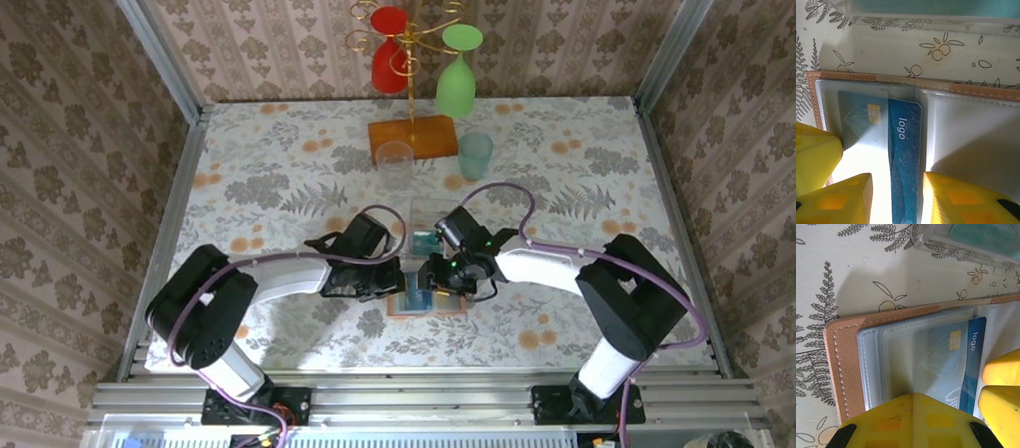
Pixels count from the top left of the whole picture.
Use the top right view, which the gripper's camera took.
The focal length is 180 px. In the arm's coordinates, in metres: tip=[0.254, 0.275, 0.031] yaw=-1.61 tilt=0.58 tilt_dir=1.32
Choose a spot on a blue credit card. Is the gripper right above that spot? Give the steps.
Blue credit card: pixel (903, 154)
Spot straight below the gripper: (909, 169)
Gap right in the picture ~ -0.003 m
Gap up in the picture ~ 0.009 m
Picture right, in the arm's axes = (cos(yaw), sin(yaw)) = (cos(-1.61), sin(-1.61)) = (-0.039, -0.999)
Picture up, in the arm's axes = (-sin(yaw), cos(yaw)) = (0.999, -0.039)
Move = gap right * picture right + gap up * picture up = -0.003 * (-0.039, -0.999) + 0.009 * (0.999, -0.039) = (0.009, 0.003) m
Goal = tip + move = (0.254, 0.275) + (0.009, 0.003) = (0.263, 0.278) m
Distance to move = sqrt(0.009**2 + 0.003**2) = 0.009 m
Lined up (within 0.02 m)? 0.009 < 0.02, so yes
